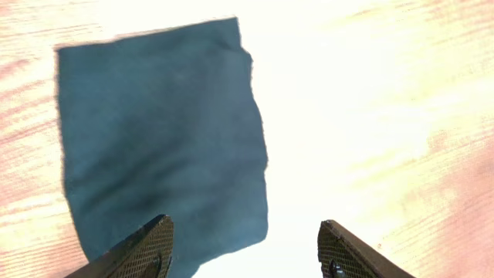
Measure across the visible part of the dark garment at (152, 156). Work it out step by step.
Physical size ~ 16.2 cm
Edge pixels: (65, 171), (263, 139)
Size in pixels = sqrt((263 - 65)**2 + (171 - 139)**2) = 201 px
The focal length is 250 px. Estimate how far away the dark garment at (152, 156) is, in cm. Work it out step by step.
Depth = focal length * physical size / size in pixels = 250 * 16.2 / 201 = 20.1 cm
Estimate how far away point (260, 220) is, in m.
0.25
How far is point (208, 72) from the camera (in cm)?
21.1
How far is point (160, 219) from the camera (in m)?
0.09
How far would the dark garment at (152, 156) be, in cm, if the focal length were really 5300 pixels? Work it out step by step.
Depth = focal length * physical size / size in pixels = 5300 * 16.2 / 201 = 427.2 cm
